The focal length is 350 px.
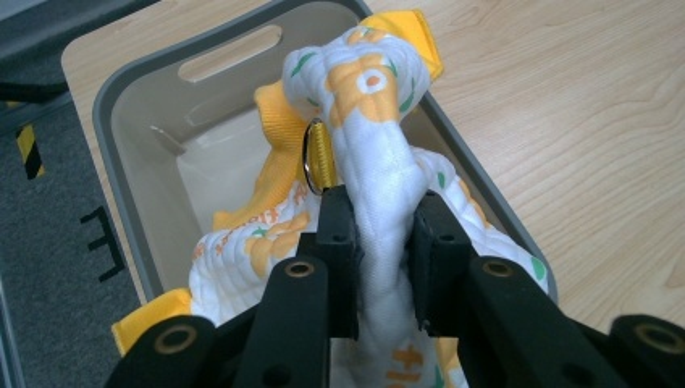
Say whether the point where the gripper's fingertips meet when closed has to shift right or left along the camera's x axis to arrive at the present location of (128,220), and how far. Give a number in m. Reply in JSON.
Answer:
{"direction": "left", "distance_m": 0.131}

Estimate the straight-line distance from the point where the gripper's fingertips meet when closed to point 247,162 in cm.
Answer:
21.2

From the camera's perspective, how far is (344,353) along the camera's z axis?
3.57 inches

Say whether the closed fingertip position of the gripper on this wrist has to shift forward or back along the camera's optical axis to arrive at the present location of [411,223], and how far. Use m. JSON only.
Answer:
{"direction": "back", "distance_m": 0.022}

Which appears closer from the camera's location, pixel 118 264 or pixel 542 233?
pixel 542 233

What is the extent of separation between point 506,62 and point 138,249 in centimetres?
33.1

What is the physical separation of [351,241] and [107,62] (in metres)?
0.391

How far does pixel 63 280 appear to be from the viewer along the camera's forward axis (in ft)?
2.972

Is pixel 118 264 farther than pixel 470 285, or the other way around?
pixel 118 264

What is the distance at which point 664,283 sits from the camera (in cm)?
25.4

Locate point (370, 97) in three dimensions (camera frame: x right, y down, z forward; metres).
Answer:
(0.008, -0.027, 0.097)

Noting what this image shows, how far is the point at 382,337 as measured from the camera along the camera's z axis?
87 millimetres

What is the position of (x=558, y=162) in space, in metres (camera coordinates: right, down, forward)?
(0.178, -0.026, 0.288)

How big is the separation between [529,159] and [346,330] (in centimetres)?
26.5

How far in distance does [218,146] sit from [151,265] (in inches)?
5.47

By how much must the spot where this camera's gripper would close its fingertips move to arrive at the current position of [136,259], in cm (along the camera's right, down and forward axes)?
(-12.2, 2.8, 7.7)

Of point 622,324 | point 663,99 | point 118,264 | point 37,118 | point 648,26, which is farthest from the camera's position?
point 37,118

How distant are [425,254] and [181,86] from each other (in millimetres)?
250

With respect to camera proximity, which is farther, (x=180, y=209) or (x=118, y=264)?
(x=118, y=264)

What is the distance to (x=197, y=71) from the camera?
29.4 cm

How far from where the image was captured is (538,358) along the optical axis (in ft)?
0.165

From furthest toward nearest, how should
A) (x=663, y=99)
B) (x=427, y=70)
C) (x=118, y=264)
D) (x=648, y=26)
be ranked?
(x=118, y=264), (x=648, y=26), (x=663, y=99), (x=427, y=70)

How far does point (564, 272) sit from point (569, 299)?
2.0cm

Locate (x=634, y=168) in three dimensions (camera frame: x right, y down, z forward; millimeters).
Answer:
(236, -21, 282)

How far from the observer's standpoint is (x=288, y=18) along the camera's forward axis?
25.8cm

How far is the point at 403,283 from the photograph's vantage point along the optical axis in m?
0.089

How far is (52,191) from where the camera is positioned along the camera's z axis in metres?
0.985
